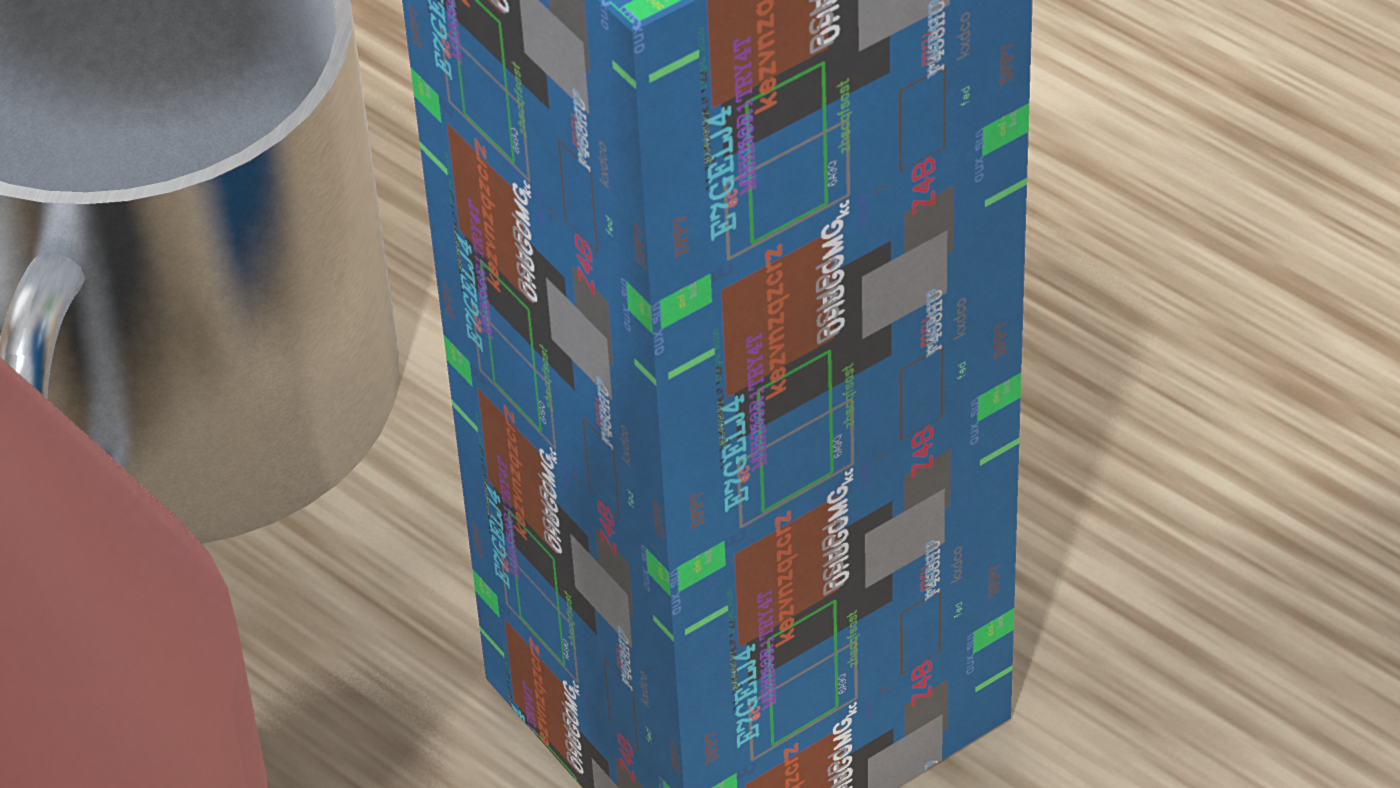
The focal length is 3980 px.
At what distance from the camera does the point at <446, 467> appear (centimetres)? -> 79.0 cm
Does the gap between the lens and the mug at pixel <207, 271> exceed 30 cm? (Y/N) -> Y
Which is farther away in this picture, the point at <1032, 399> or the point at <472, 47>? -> The point at <1032, 399>
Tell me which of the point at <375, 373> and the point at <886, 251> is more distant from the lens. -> The point at <375, 373>
